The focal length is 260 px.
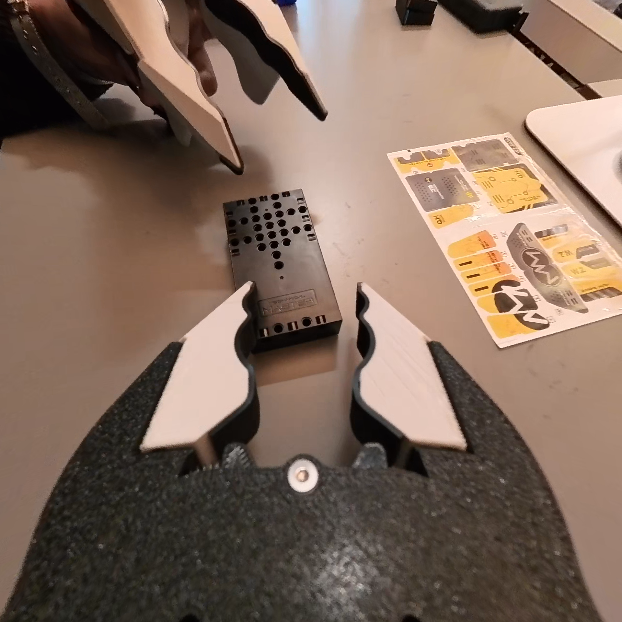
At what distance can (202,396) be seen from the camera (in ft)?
0.239

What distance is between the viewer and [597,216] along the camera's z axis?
0.707 ft

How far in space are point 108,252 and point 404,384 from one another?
220 mm

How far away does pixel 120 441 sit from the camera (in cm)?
6.2

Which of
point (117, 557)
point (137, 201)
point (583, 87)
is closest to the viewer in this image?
point (117, 557)

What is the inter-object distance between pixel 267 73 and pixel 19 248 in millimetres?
219

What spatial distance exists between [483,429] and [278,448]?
0.355 ft

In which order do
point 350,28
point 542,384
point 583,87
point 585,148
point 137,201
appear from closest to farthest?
point 542,384 → point 137,201 → point 585,148 → point 583,87 → point 350,28

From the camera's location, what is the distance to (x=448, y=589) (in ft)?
0.128

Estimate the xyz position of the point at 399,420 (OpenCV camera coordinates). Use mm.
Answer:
(23, 28, 67)

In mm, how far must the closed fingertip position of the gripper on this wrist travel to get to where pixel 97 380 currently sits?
138

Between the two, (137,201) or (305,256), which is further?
(137,201)

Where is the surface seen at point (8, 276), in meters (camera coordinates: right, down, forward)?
(-0.210, -0.024, 0.181)

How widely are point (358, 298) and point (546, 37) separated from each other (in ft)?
1.617

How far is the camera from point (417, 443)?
0.204 feet

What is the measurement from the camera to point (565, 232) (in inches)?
8.17

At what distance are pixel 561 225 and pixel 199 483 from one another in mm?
293

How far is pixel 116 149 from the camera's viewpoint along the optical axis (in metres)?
0.236

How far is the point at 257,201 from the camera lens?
18.2 cm

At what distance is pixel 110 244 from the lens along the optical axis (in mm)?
194

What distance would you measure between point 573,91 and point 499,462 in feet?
1.434

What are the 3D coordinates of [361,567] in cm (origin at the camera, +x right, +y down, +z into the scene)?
(0.8, 4.0, 4.1)

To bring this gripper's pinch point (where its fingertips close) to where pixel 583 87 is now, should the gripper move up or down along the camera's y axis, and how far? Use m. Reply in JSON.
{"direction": "up", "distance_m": 0.238}

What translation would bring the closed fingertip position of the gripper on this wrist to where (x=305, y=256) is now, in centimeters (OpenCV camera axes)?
(-0.3, -2.0, 1.1)

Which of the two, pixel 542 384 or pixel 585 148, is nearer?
pixel 542 384

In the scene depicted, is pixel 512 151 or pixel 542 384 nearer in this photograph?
pixel 542 384

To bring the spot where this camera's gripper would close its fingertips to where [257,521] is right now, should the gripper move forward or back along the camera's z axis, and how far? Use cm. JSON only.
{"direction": "back", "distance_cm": 10.7}
